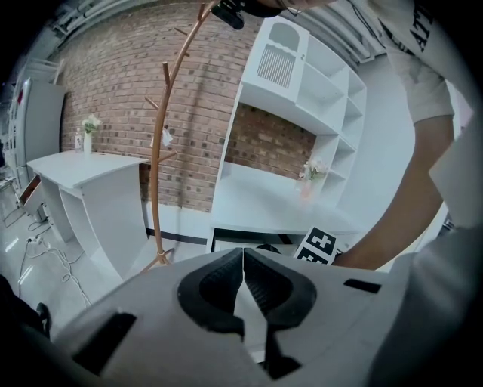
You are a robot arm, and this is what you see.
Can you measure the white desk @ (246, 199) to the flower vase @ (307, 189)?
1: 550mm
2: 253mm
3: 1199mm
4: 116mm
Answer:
1
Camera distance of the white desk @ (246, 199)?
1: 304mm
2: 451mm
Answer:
2
